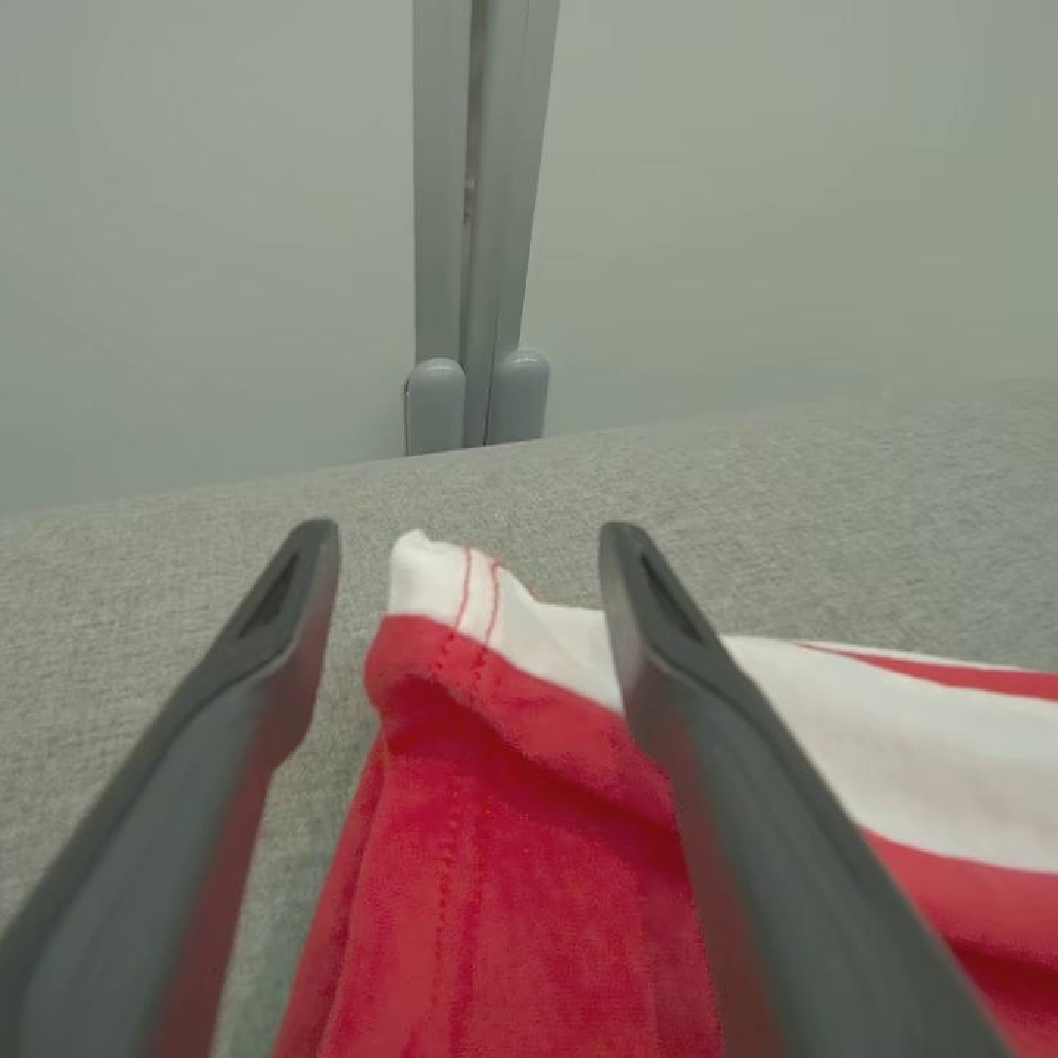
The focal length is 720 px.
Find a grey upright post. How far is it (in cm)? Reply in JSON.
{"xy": [488, 221], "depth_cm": 43.5}
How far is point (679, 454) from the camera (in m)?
0.221
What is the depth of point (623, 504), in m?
0.199
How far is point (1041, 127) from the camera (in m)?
0.483
